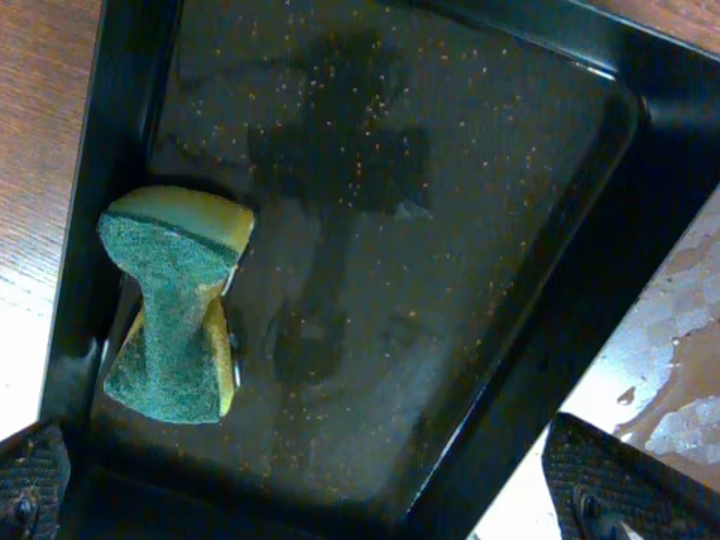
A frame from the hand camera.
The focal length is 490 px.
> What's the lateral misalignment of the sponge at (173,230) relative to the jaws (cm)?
left: 4.6cm
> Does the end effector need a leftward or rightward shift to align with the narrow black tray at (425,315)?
right
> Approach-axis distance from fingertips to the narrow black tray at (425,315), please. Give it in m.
0.113m
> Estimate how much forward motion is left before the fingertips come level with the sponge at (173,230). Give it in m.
0.086m
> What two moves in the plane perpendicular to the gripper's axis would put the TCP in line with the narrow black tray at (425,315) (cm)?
right: 5.1cm, down: 3.9cm
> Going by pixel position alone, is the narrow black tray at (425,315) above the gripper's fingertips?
yes
